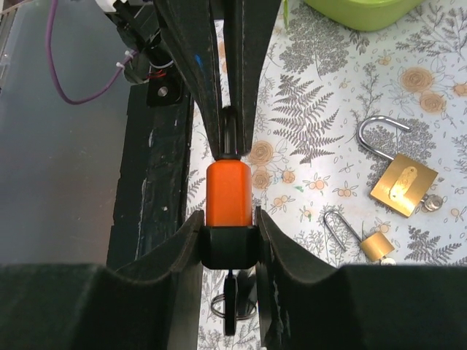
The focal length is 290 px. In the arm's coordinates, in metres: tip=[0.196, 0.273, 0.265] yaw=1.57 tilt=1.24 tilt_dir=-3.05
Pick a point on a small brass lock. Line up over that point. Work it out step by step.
Small brass lock: pixel (376, 247)
Going straight down, the gripper lands at: (231, 215)
Offset right in the image ≈ 0.109 m
Offset up in the image ≈ 0.007 m (measured in the arm's xy plane; from this camera angle, the point appears below the landing spot)
Image right, in the arm's axes = (cos(yaw), sin(yaw)) = (cos(1.57), sin(1.57)) = (0.001, 1.000)
Image up, in the arm's axes = (-sin(yaw), cos(yaw)) = (-1.000, 0.001)
Move = offset right × image right + offset up × image up = 0.109 × (0.001, 1.000) + 0.007 × (-1.000, 0.001) = (-0.007, 0.109) m
Target = tip + move = (0.196, 0.273) + (-0.007, 0.109) = (0.189, 0.382) m
Distance to move = √((-0.007)² + 0.109²) = 0.109 m
Lined up already (within 0.02 m)? 0.109 ≥ 0.02, so no
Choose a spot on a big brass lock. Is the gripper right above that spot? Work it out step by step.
Big brass lock: pixel (406, 181)
Going straight down, the gripper lands at: (231, 215)
Offset right in the image ≈ 0.152 m
Offset up in the image ≈ 0.082 m
Image right, in the arm's axes = (cos(yaw), sin(yaw)) = (cos(1.57), sin(1.57)) = (0.001, 1.000)
Image up, in the arm's axes = (-sin(yaw), cos(yaw)) = (-1.000, 0.001)
Move = offset right × image right + offset up × image up = 0.152 × (0.001, 1.000) + 0.082 × (-1.000, 0.001) = (-0.082, 0.152) m
Target = tip + move = (0.196, 0.273) + (-0.082, 0.152) = (0.114, 0.425) m
Distance to move = √((-0.082)² + 0.152²) = 0.173 m
Lined up (within 0.02 m)? 0.173 ≥ 0.02, so no
